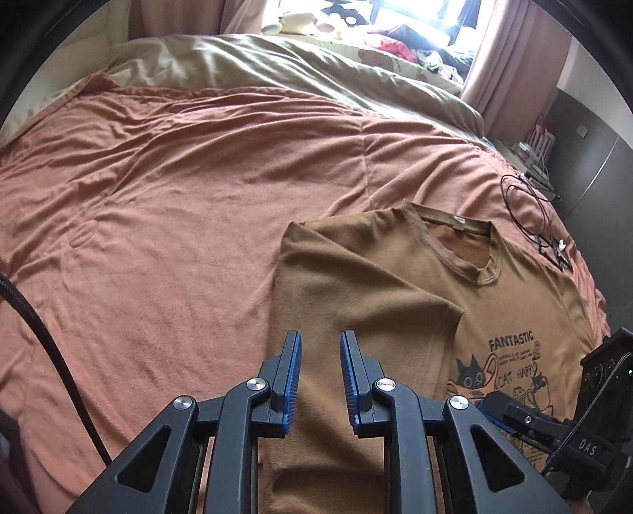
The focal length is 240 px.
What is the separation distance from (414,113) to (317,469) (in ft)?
2.883

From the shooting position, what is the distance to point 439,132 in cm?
51.0

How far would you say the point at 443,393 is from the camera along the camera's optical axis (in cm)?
17.7

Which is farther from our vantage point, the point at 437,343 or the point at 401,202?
the point at 401,202

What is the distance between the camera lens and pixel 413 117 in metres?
0.591

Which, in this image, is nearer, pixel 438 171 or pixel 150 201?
pixel 150 201

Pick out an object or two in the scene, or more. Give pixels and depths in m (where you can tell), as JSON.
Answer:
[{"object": "brown T-shirt", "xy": [395, 285], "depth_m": 0.233}, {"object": "orange blanket", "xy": [178, 206], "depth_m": 0.257}, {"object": "black cable", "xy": [526, 206]}]

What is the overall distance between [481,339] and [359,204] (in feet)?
0.747

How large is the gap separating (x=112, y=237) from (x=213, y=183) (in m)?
0.153

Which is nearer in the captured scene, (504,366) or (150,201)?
(504,366)

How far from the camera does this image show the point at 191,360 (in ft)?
0.544

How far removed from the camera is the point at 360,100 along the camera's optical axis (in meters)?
0.546

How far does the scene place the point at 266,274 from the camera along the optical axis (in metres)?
0.229

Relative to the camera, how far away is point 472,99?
0.879 metres

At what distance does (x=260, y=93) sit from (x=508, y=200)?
61.5 cm

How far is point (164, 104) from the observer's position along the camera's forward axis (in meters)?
0.362

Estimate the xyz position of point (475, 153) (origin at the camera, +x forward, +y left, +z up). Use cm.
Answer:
(50.2, -42.8, 33.0)

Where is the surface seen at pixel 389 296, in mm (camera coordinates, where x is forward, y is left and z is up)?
(225, -68, -21)
